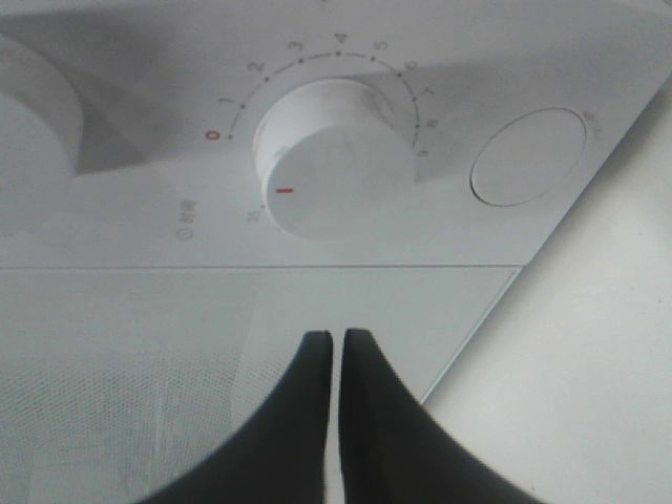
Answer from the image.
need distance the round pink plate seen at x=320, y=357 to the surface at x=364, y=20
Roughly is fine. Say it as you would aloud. Not found
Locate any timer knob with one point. x=330, y=158
